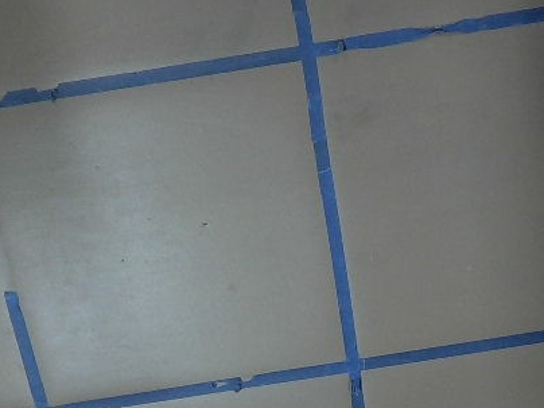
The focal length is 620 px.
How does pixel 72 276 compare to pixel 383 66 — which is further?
pixel 72 276

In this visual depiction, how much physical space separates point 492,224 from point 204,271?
21.9 centimetres

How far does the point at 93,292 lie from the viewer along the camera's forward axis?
1.576 feet

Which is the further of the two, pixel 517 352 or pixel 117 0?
pixel 517 352

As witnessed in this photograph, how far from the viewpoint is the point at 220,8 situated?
435mm

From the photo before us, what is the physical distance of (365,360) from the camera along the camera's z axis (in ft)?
1.573

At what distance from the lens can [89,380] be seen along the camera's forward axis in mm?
494

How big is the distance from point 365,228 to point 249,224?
8.6 centimetres

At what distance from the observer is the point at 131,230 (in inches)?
18.47

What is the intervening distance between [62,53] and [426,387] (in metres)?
0.365

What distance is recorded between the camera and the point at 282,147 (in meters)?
0.451

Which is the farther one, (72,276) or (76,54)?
(72,276)

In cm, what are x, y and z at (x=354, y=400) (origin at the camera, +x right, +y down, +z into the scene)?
(6.6, 15.6, 48.7)

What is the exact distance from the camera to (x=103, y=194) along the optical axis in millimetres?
465

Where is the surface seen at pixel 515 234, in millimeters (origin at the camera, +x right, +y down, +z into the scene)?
(182, 23, 453)

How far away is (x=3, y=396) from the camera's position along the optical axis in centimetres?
50.1

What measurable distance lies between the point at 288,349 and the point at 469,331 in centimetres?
14.1

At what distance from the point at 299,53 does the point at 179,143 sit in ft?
0.349

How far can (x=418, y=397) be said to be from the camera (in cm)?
48.3

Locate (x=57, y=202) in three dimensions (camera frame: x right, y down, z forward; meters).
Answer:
(-0.154, -0.001, 0.468)

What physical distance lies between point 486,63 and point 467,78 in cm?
1.6
